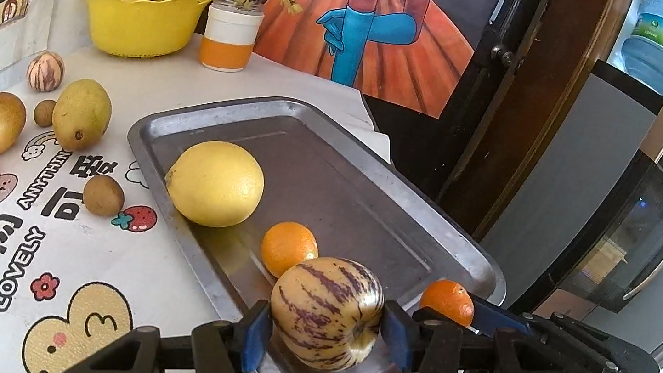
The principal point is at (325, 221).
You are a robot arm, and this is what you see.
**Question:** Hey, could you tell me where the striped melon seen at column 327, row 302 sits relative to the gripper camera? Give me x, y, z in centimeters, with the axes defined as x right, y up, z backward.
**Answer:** 0.0, -2.9, -12.7

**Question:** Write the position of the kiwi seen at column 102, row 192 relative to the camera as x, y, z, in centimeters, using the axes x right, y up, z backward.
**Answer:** -13.7, 2.1, -17.5

